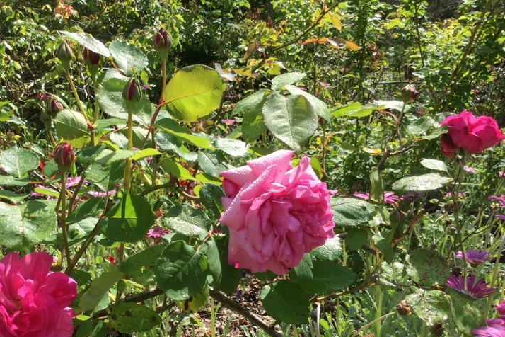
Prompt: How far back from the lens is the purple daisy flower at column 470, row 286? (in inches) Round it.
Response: That's 31 inches.

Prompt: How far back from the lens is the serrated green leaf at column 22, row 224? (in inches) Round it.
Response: That's 18 inches.

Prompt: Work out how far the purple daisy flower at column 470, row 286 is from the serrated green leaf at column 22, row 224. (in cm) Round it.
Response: I'd say 57 centimeters.

